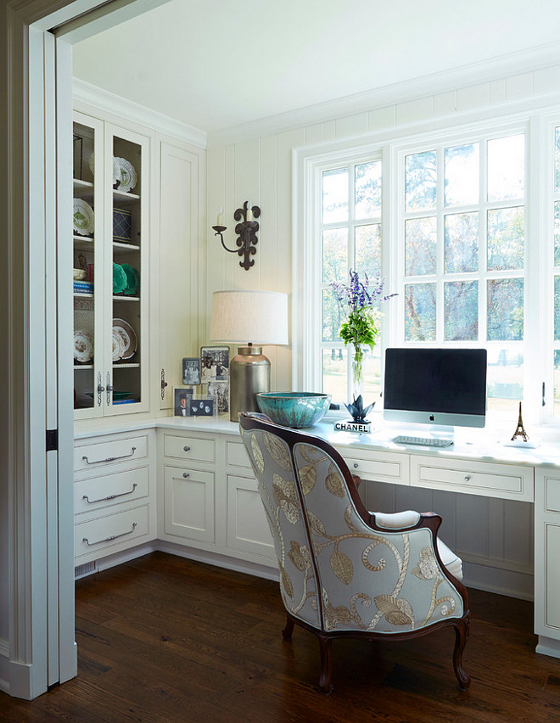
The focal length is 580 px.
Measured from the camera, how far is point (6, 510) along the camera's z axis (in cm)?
206

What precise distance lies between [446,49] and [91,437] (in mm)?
2642

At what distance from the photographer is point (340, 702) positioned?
2006mm

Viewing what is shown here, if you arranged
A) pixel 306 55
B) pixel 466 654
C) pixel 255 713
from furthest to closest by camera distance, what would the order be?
pixel 306 55
pixel 466 654
pixel 255 713

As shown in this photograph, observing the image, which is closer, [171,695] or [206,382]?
[171,695]

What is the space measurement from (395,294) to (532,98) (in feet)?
3.76

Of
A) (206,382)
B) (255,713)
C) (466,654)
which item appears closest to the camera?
(255,713)

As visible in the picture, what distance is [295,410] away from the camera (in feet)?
9.95

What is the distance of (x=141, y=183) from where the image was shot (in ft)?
11.5

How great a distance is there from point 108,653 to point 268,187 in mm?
2734

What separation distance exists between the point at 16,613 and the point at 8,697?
292 millimetres

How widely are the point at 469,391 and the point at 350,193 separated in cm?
144

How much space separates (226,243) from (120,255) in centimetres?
73

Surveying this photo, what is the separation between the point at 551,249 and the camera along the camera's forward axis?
113 inches

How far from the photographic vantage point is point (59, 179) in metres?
2.09

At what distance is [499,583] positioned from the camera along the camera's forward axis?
290 centimetres

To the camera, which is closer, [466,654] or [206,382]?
[466,654]

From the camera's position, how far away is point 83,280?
10.5 feet

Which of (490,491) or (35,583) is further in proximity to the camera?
(490,491)

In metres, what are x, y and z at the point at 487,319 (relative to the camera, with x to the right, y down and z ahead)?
(1.09, -0.22, 3.02)

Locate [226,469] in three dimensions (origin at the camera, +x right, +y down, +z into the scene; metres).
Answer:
(-0.30, 0.60, 3.20)

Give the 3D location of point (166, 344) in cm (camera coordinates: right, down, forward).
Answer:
(-73, -11, 370)

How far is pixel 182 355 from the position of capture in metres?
3.83
